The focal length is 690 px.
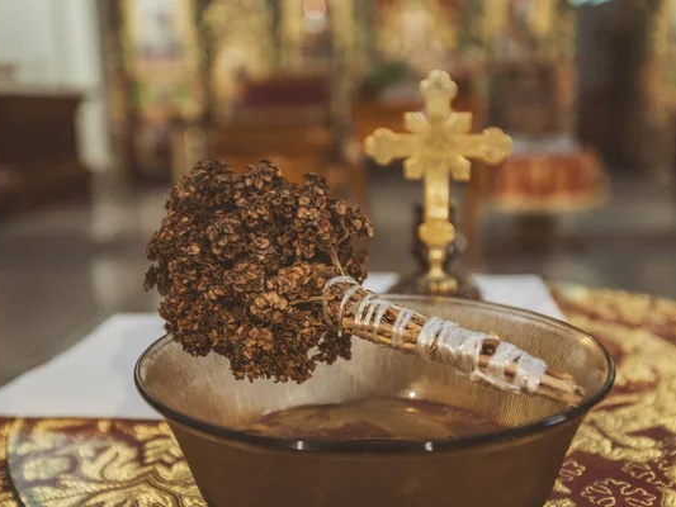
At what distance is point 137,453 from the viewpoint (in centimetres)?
65

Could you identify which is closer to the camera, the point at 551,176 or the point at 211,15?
the point at 551,176

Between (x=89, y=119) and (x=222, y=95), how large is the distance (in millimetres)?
1493

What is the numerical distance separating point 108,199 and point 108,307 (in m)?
3.76

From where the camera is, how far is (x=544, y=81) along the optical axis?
15.1 ft

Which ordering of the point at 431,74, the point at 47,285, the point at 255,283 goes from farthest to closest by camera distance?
the point at 47,285 → the point at 431,74 → the point at 255,283

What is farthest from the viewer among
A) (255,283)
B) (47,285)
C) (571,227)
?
(571,227)

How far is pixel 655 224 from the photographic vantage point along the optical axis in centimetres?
451

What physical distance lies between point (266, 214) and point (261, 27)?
7347 mm

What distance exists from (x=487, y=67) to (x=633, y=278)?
4607 mm

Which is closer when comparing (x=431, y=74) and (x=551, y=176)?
(x=431, y=74)

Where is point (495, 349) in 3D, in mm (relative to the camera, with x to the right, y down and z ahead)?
(95, 58, 412)

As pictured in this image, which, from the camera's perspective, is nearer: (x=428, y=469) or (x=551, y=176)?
(x=428, y=469)

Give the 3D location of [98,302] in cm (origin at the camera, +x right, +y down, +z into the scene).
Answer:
(-104, 21, 298)

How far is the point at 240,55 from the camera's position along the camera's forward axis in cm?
745

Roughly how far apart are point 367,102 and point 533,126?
3.36 ft

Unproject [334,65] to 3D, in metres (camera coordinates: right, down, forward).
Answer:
(-0.04, -2.03, 7.39)

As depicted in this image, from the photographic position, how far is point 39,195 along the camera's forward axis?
19.0 ft

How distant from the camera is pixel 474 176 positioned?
3446 millimetres

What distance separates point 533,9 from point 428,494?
25.0ft

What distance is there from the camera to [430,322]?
43cm

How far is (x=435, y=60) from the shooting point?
23.9 ft

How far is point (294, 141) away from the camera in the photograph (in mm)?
4433
